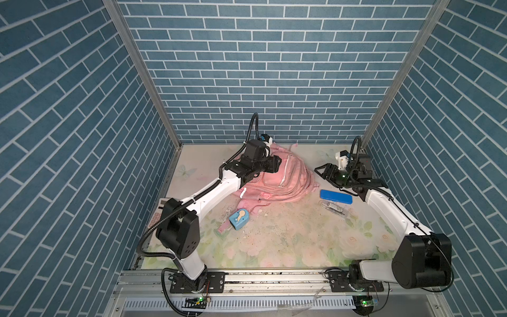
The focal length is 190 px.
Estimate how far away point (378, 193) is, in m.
0.567
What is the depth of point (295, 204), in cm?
97.1
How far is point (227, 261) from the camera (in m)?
0.806
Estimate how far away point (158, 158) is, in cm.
105.0
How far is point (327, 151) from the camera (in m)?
1.208
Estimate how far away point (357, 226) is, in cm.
90.7
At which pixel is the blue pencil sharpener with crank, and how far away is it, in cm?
(240, 218), 84.7 cm
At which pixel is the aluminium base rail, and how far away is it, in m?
(290, 292), 0.736 m
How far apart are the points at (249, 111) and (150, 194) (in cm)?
67.1
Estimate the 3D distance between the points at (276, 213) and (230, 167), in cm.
43.5
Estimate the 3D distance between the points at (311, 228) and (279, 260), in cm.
20.4
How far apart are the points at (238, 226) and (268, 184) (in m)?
0.246
